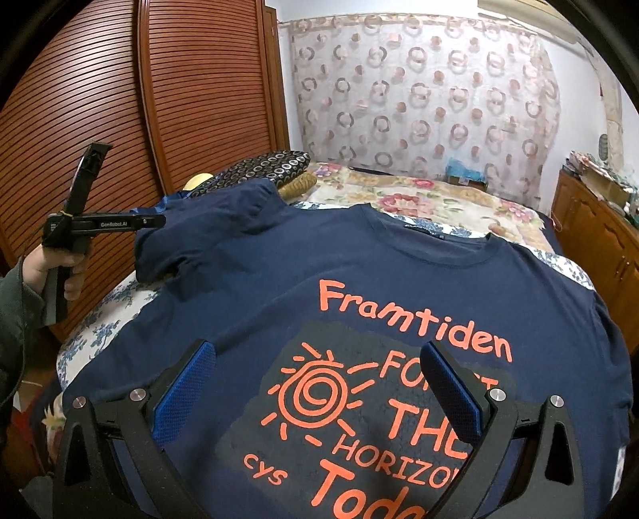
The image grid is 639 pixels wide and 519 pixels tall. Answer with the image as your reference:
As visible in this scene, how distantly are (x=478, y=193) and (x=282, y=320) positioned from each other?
51.45 inches

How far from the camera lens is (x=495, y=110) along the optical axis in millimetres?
1182

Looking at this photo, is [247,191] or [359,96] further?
[359,96]

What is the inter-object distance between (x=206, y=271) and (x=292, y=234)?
124 millimetres

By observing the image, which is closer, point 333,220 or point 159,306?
point 159,306

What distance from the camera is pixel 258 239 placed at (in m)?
0.322

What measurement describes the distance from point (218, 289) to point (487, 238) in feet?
1.166

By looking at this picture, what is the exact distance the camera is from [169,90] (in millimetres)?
605

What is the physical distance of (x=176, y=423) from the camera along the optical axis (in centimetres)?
6.5

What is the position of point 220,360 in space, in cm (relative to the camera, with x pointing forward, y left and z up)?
(18.9, 8.2, -7.4)

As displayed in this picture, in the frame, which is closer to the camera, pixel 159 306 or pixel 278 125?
pixel 159 306

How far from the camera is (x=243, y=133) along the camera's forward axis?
102.3 cm

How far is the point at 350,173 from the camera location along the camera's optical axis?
132.6 cm

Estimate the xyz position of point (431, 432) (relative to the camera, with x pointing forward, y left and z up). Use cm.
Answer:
(12.7, -7.5, -10.6)

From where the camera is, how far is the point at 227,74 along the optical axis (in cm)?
79.6

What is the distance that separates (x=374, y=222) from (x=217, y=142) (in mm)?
914

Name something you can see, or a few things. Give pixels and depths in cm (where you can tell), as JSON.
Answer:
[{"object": "bed", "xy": [419, 196], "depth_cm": 110.8}, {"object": "navy T-shirt", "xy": [399, 280], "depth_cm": 25.0}, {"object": "sleeve", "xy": [208, 228], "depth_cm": 28.8}, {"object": "wooden slatted wardrobe", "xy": [120, 120]}]

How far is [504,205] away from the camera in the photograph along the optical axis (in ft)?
3.331
